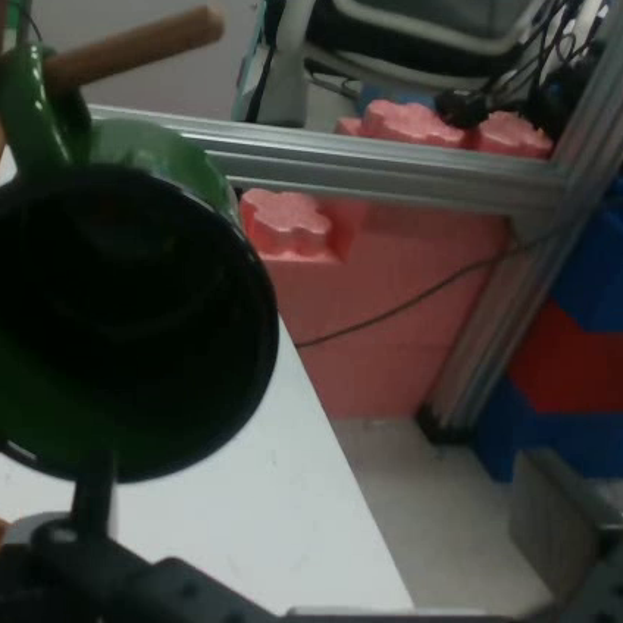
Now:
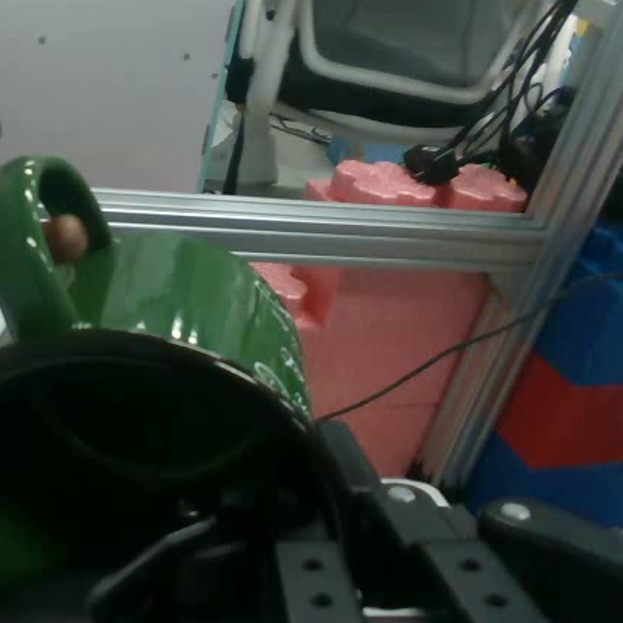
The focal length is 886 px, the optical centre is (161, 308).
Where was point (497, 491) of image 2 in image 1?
[503, 434]
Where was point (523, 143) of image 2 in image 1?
[553, 93]
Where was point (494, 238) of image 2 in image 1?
[518, 182]
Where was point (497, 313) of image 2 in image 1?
[515, 259]
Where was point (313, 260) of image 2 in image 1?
[336, 193]
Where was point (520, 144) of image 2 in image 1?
[550, 94]
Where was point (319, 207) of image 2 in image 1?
[346, 141]
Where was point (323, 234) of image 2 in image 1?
[353, 167]
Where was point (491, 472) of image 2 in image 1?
[498, 415]
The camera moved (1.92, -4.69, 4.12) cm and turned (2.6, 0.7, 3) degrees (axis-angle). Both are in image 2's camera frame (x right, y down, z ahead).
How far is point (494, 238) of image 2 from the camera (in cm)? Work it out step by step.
Same point in image 1: (518, 182)
Lens distortion: small
Corrected for the turn = (518, 182) rotated by (-2.6, -0.7, -3) degrees = (497, 205)
Parallax in y = 205 - 238 = -33 px
Pixels from centre = 205 - 308 = -103 px
Depth = (focal length * move down - pixels from centre * move ahead) / parallax = (886 * (-4.69) - (-103) * 4.12) / (-33) = (-4155.34 - (-424.36)) / (-33) = -3730.98 / (-33) = 113.1 cm
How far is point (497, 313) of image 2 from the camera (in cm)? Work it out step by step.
Same point in image 1: (515, 259)
Lens distortion: small
Corrected for the turn = (515, 259) rotated by (-2.6, -0.7, -3) degrees = (500, 281)
Parallax in y = 281 - 313 = -32 px
Pixels from centre = 281 - 308 = -27 px
Depth = (focal length * move down - pixels from centre * move ahead) / parallax = (886 * (-4.69) - (-27) * 4.12) / (-32) = (-4155.34 - (-111.24)) / (-32) = -4044.1 / (-32) = 126.4 cm
